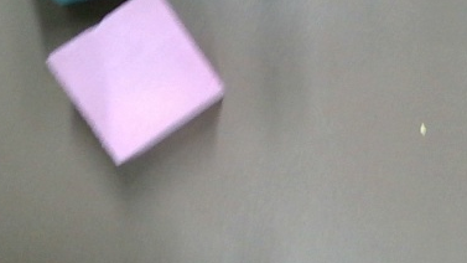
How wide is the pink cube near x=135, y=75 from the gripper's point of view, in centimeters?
6.3cm

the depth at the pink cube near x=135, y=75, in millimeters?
225mm

